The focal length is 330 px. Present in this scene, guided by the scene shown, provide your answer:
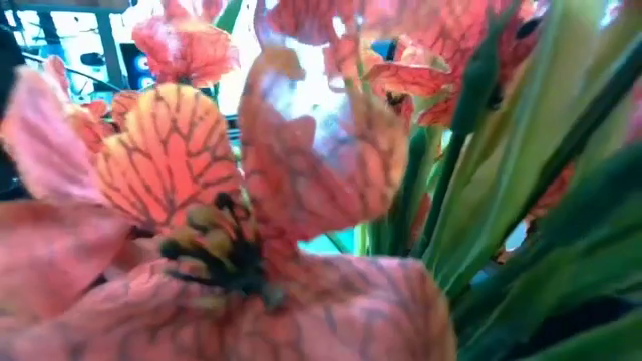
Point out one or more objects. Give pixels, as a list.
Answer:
- orange-red blossoms [201, 171]

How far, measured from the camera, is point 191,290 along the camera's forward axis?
0.06 meters

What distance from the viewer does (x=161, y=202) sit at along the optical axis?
2.54 inches
